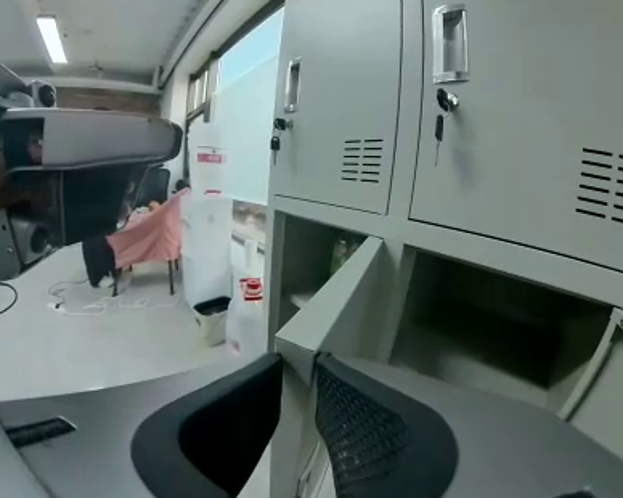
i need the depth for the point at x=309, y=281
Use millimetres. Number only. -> 593
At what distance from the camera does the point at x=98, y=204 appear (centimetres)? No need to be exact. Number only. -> 13
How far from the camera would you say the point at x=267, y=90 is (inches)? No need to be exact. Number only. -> 68
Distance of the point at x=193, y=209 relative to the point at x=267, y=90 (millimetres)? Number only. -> 1158
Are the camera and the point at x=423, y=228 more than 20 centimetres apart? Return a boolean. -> True
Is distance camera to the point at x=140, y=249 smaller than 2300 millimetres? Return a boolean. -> True
